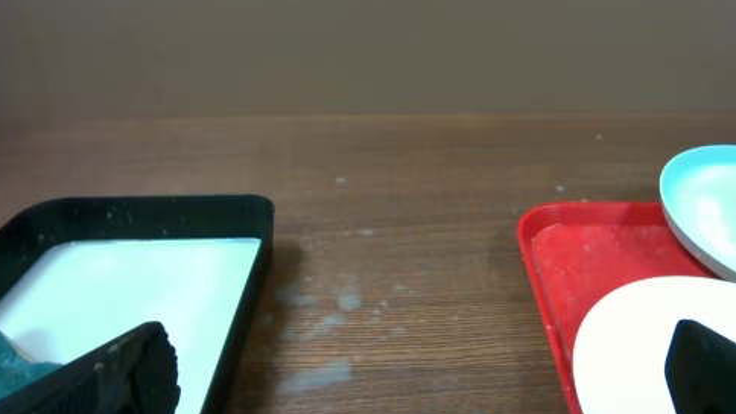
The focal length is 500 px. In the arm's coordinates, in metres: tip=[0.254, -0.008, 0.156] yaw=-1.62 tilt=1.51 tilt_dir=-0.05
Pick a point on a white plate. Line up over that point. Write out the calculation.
White plate: at (650, 340)
Where the gripper would land: below the picture
Offset right in the picture: about 0.144 m
Offset up in the picture: about 0.147 m
Picture right, in the arm's axes = (cos(yaw), sin(yaw)) = (cos(-1.62), sin(-1.62)) = (-0.049, -0.999)
Picture up, in the arm's axes = (-sin(yaw), cos(yaw)) = (0.999, -0.049)
Move = offset right * picture right + offset up * picture up = 0.144 * (-0.049, -0.999) + 0.147 * (0.999, -0.049) = (0.140, -0.151) m
Target = tip + move = (0.254, -0.008) + (0.140, -0.151) = (0.394, -0.159) m
Distance to move = sqrt(0.140^2 + (-0.151)^2) = 0.206 m
Already lined up (within 0.02 m)? 0.206 >= 0.02, so no
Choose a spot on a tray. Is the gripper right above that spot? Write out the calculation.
Tray: at (558, 264)
Where the gripper would land: below the picture
Offset right in the picture: about 0.104 m
Offset up in the picture: about 0.222 m
Picture right, in the arm's axes = (cos(yaw), sin(yaw)) = (cos(-1.62), sin(-1.62)) = (-0.049, -0.999)
Picture up, in the arm's axes = (-sin(yaw), cos(yaw)) = (0.999, -0.049)
Move = offset right * picture right + offset up * picture up = 0.104 * (-0.049, -0.999) + 0.222 * (0.999, -0.049) = (0.217, -0.115) m
Target = tip + move = (0.254, -0.008) + (0.217, -0.115) = (0.471, -0.123) m
Distance to move = sqrt(0.217^2 + (-0.115)^2) = 0.246 m
Lined up (within 0.02 m)? 0.246 >= 0.02, so no
